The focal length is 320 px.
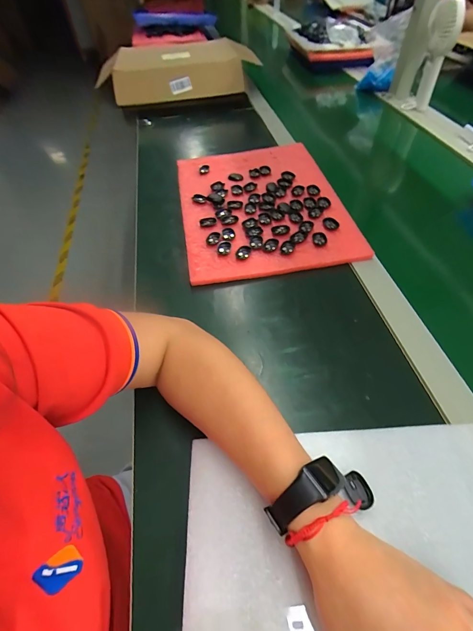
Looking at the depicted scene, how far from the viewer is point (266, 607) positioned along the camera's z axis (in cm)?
22.4

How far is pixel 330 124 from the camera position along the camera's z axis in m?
1.07

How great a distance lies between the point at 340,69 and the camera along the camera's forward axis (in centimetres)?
106.0

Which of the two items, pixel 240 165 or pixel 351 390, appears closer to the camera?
pixel 351 390

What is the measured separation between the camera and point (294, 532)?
210 mm

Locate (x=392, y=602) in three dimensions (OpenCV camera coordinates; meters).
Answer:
(0.087, 0.160, 0.177)

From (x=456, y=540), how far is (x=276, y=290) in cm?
29.5

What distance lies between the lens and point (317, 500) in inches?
8.35

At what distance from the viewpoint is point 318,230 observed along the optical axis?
475mm

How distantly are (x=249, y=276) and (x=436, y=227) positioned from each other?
79.5 cm

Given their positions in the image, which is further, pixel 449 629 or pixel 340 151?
pixel 340 151

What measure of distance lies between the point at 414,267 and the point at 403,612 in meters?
1.07

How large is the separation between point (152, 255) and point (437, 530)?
457 millimetres

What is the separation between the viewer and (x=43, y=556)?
0.643ft

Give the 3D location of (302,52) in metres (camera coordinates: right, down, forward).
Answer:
(0.204, -0.807, 0.976)

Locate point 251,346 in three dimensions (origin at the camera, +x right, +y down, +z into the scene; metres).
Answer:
(0.018, 0.037, 0.373)

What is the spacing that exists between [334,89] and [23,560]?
1.36 metres

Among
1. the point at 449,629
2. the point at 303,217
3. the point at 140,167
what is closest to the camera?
the point at 449,629

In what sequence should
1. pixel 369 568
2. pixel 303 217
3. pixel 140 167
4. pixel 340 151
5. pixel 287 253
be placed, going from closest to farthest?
pixel 369 568 < pixel 287 253 < pixel 303 217 < pixel 140 167 < pixel 340 151

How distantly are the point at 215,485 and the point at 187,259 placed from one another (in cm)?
29.7

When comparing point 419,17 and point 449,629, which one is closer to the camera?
point 449,629

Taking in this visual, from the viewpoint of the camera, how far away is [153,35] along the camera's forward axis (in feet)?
4.21

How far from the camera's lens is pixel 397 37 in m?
0.78
